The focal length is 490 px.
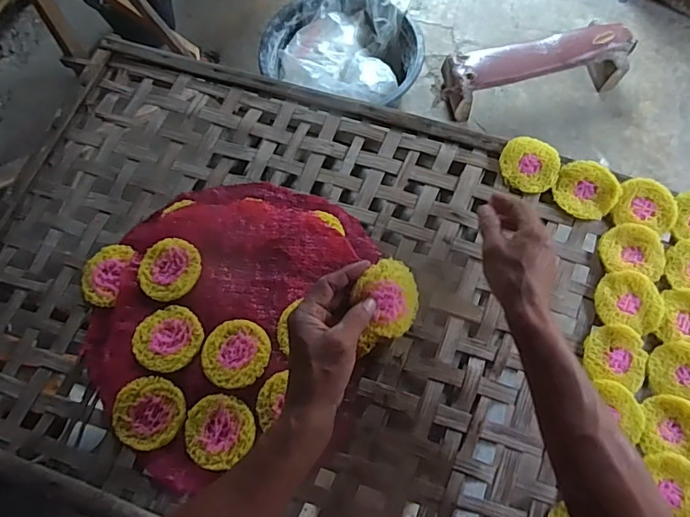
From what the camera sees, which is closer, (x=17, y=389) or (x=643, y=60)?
(x=17, y=389)

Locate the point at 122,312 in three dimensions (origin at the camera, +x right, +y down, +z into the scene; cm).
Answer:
(-27.0, 6.6, 59.4)

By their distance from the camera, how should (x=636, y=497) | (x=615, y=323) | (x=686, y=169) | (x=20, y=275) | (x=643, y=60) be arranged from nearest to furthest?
(x=636, y=497) → (x=615, y=323) → (x=20, y=275) → (x=686, y=169) → (x=643, y=60)

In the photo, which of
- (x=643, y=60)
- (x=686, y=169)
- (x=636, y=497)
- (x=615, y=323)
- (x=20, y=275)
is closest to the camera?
(x=636, y=497)

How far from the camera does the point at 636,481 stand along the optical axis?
0.39m

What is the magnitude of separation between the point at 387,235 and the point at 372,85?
1017 mm

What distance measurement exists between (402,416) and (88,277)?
423mm

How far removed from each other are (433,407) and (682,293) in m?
0.33

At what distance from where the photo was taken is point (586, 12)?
180.5cm

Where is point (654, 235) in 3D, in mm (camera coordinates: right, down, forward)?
(380, -28, 602)

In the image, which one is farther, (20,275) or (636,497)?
(20,275)

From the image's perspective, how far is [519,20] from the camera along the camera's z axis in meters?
1.77

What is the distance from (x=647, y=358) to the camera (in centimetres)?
56.2

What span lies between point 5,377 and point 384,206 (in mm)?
510

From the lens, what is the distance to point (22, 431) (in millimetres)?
568

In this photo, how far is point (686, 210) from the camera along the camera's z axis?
61.5 cm

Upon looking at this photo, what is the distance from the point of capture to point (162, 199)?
25.85 inches

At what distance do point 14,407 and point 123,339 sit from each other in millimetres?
146

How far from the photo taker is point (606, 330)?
0.57 metres

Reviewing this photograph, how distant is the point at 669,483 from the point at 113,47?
897mm

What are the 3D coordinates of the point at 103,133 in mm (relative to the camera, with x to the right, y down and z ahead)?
(-336, -175, 682)

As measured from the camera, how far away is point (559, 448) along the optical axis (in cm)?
43.9

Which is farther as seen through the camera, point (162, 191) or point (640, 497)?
point (162, 191)
